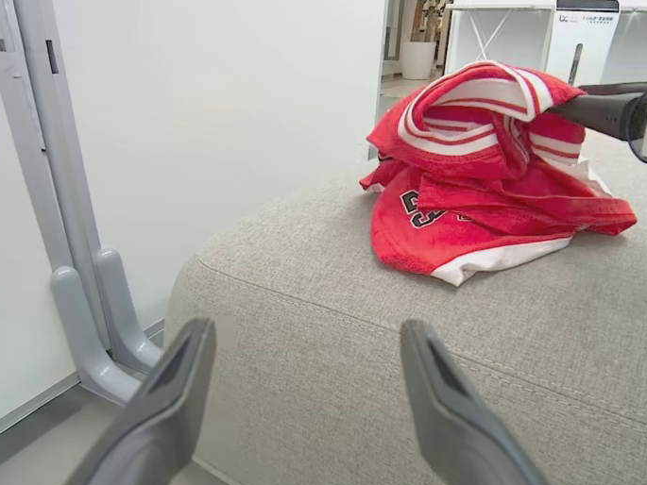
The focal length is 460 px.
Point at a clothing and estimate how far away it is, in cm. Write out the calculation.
Pixel: (485, 180)
Edge pixels: (454, 74), (515, 265)
Span in the image = sqrt((515 - 454)^2 + (265 - 74)^2) = 201 px
Real span ≈ 13.9 cm
Distance from the camera = focal length * real span / span in the image = 460 * 13.9 / 201 = 31.8 cm
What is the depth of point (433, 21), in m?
4.331
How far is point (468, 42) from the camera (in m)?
3.553
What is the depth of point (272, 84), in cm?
86.4
